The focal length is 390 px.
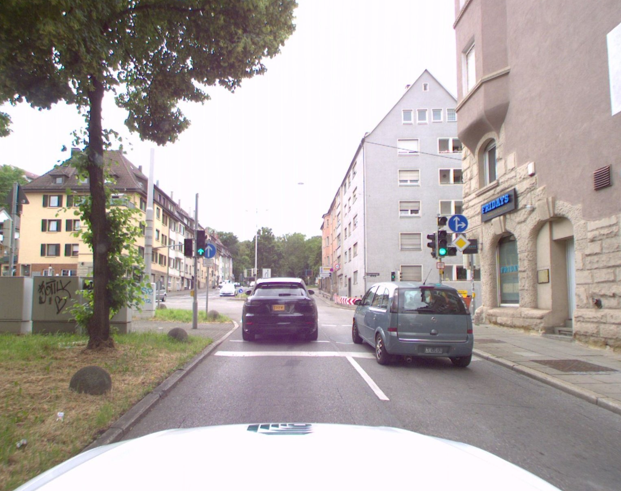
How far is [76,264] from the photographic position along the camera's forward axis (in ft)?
147

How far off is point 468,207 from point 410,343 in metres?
9.78

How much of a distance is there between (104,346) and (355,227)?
3549cm

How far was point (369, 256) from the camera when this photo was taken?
111 feet

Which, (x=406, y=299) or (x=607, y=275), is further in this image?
(x=607, y=275)

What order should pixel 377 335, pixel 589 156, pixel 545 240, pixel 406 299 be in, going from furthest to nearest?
pixel 545 240
pixel 589 156
pixel 377 335
pixel 406 299

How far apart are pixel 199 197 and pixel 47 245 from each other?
141ft

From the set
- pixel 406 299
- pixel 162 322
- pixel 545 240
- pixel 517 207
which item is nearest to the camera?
pixel 406 299

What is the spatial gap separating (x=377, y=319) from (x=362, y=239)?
28.3m

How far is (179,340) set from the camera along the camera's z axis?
27.4 feet

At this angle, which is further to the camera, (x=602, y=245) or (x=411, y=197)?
(x=411, y=197)

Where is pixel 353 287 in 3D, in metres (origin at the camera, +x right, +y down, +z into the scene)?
(4.11, 4.27, 40.18)

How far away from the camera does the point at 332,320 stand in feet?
52.2

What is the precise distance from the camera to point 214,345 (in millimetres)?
8657

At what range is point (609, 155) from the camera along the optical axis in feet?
29.9

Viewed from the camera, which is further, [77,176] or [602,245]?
[602,245]

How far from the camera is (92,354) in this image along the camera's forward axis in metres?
6.26

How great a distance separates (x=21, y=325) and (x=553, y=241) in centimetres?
1361

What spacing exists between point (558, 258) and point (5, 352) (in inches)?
494

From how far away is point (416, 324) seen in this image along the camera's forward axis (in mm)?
7040

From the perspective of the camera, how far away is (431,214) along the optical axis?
34195mm

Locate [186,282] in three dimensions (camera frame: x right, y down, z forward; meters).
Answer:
(-22.97, 6.63, 69.67)

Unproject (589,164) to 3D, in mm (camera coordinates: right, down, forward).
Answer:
(6168, -1729, 9627)
